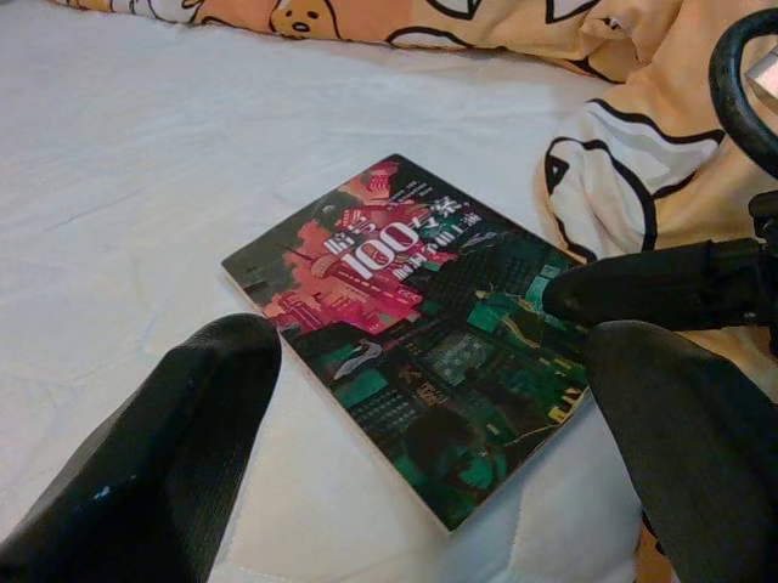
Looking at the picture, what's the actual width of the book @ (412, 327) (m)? 0.141 meters
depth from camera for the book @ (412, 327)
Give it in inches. 9.9 inches
